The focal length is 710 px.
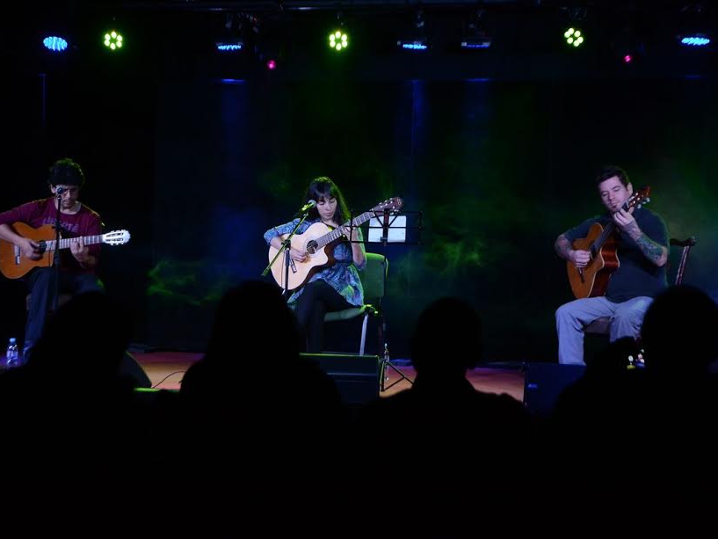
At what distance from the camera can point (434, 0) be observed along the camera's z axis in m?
6.68

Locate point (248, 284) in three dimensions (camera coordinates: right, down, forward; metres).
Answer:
(-0.31, 0.04, 2.00)

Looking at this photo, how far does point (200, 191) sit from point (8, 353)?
2.55 metres

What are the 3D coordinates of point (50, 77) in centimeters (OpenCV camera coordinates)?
(-309, -192, 706)

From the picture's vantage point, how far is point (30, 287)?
5.60 metres

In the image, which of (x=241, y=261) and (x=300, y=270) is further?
(x=241, y=261)

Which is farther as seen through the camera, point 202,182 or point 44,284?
point 202,182

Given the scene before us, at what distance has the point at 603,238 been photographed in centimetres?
505

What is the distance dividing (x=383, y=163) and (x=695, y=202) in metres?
2.97

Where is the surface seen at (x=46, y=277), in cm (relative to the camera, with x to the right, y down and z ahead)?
(-241, 6, 541)

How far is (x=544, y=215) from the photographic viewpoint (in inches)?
272

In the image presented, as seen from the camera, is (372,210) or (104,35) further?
(104,35)

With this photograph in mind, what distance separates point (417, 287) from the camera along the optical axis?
23.3ft

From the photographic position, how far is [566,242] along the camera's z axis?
5.43m

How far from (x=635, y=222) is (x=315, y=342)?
8.01 ft

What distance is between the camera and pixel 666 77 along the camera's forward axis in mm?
6748

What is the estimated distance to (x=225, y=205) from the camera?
24.2 feet

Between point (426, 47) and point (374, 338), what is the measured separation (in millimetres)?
2857

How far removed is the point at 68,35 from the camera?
6.85m

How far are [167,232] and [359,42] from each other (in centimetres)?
278

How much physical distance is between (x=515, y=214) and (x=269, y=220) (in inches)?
97.1
